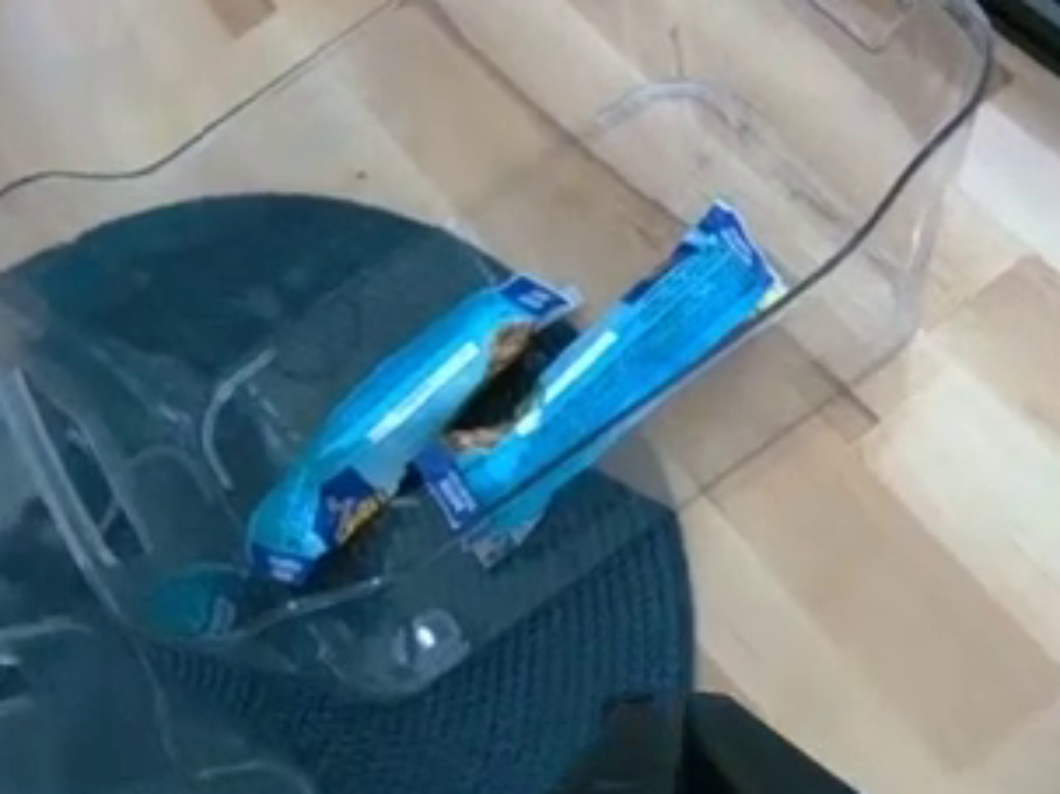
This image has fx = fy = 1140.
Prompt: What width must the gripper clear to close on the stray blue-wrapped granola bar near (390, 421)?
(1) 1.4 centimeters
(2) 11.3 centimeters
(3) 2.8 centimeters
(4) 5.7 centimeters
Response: 3

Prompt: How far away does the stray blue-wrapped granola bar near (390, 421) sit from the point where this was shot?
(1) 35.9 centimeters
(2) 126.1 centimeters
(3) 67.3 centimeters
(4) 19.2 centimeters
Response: 1

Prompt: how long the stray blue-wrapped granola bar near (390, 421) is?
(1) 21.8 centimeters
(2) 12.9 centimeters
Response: 2

